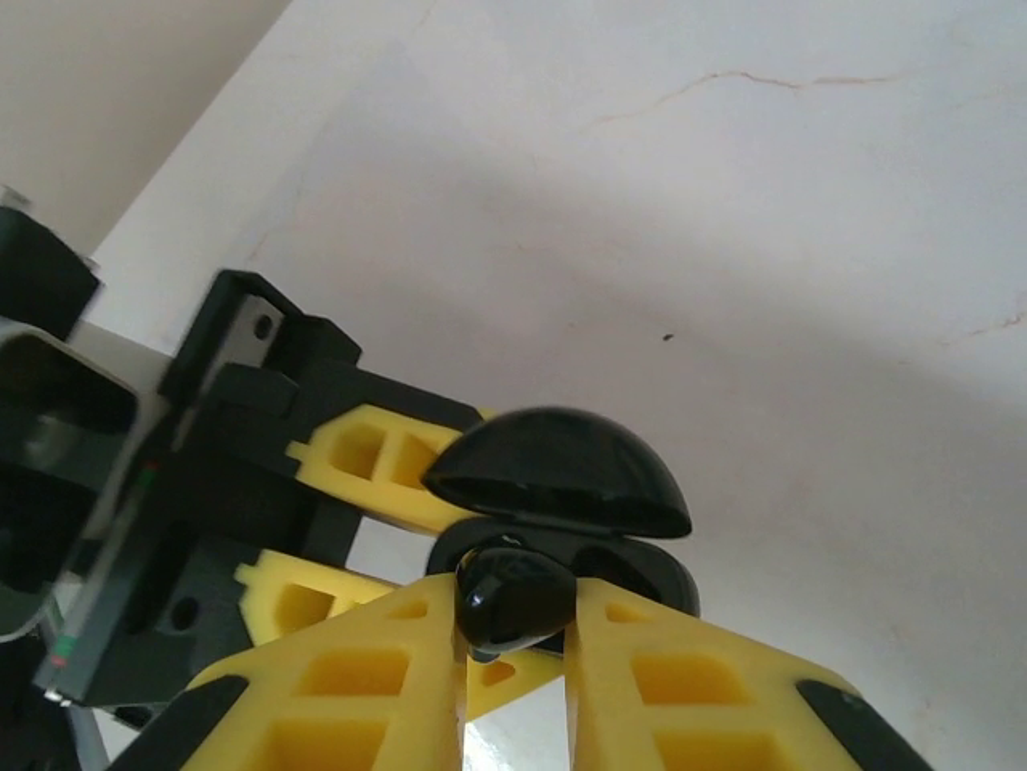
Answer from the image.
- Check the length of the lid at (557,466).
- Roughly 3.8 centimeters
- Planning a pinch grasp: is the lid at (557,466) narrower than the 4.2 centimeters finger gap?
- Yes
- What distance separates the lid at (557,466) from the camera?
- Roughly 10.0 centimeters
